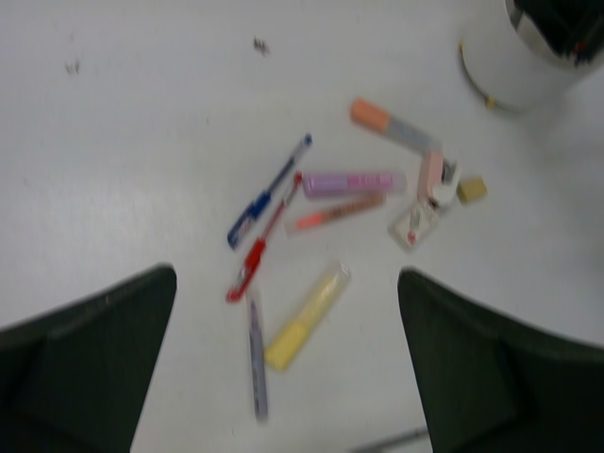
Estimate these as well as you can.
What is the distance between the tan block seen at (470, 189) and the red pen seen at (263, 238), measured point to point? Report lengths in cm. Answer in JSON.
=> {"answer_cm": 24.9}
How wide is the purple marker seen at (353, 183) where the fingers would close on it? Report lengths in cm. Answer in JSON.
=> {"answer_cm": 2.5}
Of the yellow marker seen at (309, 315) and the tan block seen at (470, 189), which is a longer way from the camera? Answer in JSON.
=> {"answer": "tan block"}
